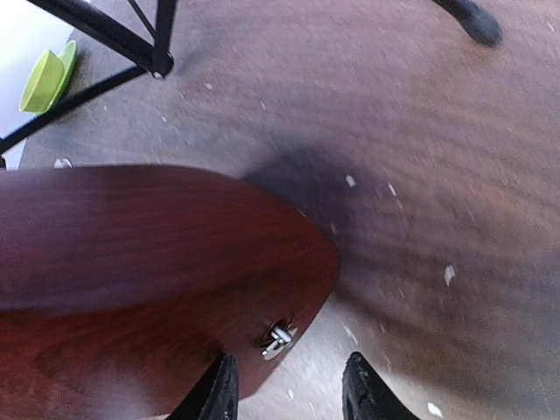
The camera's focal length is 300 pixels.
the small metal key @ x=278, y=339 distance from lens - 0.11 m
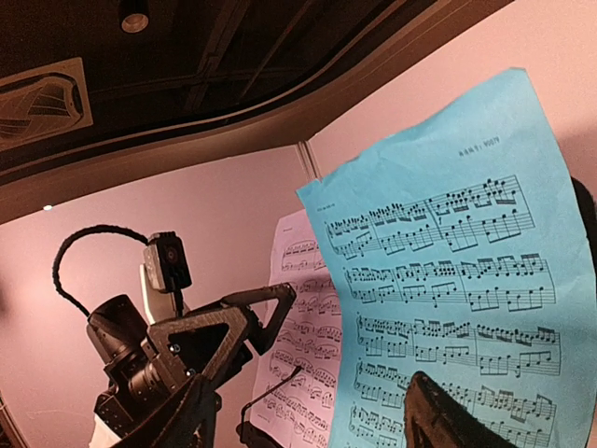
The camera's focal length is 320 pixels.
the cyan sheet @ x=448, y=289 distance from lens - 0.18 m
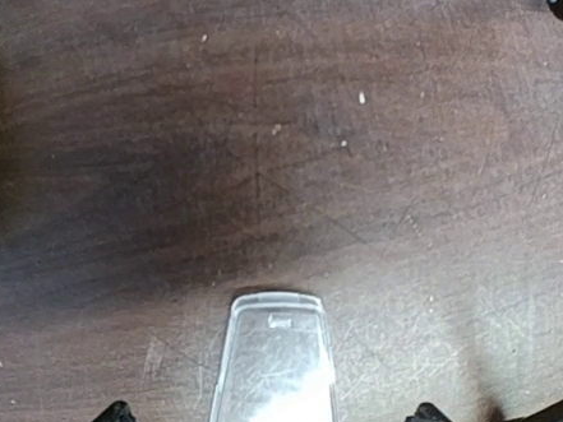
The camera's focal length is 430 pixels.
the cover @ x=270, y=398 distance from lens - 0.18 m
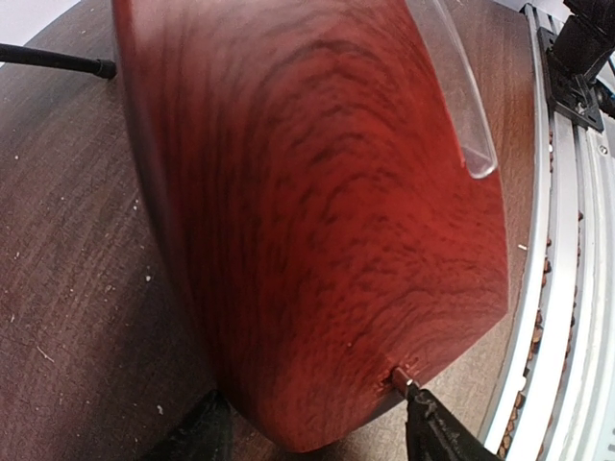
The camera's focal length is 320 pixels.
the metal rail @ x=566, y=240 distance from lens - 0.18 m
